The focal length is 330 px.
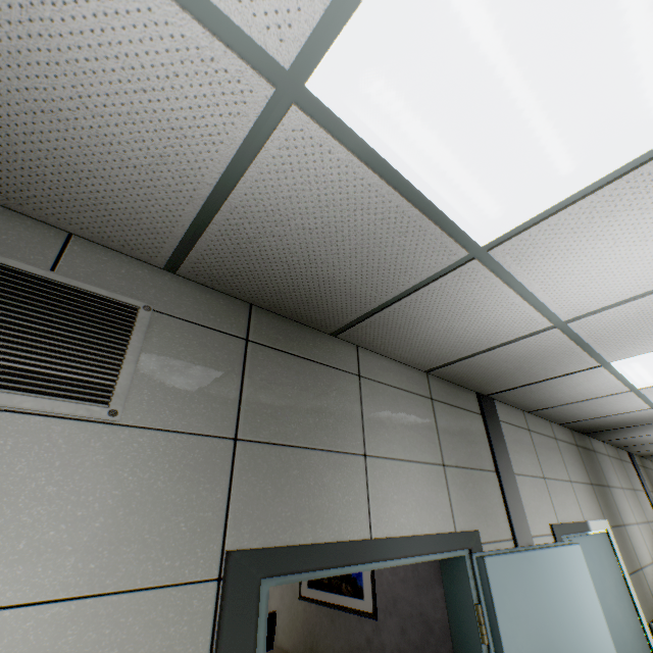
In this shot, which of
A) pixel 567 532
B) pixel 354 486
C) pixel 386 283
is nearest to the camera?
pixel 386 283

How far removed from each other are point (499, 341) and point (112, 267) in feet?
7.35

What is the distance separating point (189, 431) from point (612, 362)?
10.1 feet

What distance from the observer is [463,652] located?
195 cm

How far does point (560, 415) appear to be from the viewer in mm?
3947

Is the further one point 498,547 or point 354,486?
point 498,547

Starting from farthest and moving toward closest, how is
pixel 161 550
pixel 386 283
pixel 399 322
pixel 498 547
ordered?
pixel 498 547 > pixel 399 322 > pixel 386 283 > pixel 161 550

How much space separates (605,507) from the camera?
4336mm

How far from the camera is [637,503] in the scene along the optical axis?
5496 mm

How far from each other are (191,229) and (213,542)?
3.96 feet

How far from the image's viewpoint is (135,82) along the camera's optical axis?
0.85m

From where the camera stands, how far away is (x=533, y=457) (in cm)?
344

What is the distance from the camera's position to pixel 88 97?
88cm

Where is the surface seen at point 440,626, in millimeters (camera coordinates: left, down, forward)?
(-973, 2570, 2793)

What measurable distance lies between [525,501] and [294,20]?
3.68 meters

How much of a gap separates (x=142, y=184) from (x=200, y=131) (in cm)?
31

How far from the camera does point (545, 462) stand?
142 inches

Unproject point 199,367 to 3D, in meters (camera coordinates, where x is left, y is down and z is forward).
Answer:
(0.56, 0.18, 1.45)

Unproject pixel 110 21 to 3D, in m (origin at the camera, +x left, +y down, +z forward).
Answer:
(0.49, -0.70, 0.75)

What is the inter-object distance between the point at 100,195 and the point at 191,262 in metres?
0.41

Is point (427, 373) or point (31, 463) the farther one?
point (427, 373)

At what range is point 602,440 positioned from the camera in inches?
213

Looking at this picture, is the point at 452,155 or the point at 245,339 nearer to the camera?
the point at 452,155
